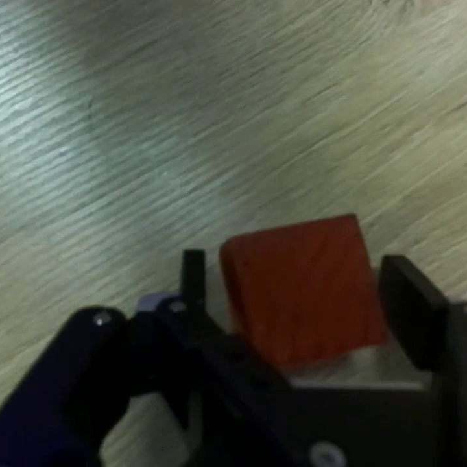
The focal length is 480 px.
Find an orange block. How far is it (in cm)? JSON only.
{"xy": [307, 315], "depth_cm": 14.2}
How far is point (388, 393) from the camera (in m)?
0.095
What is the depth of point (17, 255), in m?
0.173
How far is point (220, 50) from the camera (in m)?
0.188
